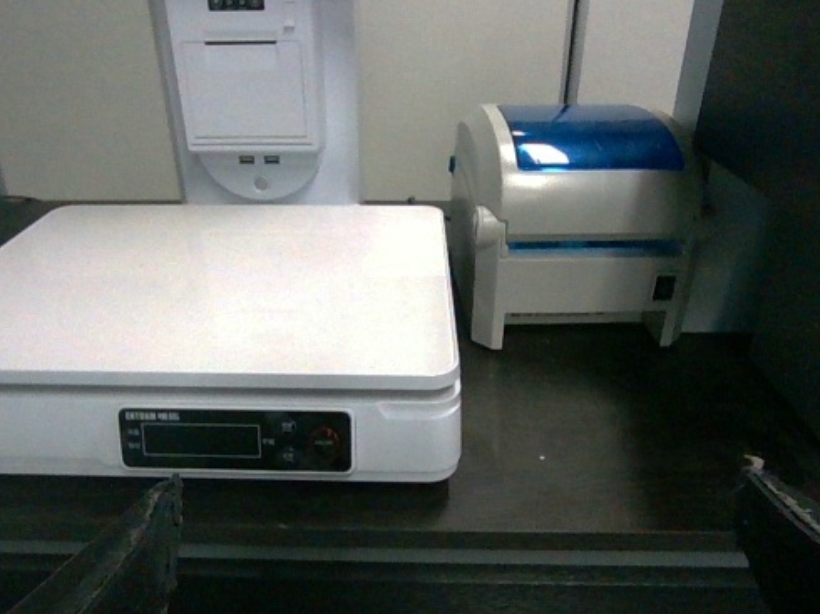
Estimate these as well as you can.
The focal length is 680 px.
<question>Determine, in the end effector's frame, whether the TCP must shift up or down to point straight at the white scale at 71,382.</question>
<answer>Down</answer>
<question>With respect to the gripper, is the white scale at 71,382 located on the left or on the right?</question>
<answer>Left</answer>
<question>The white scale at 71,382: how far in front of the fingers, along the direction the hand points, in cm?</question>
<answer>23.3cm</answer>
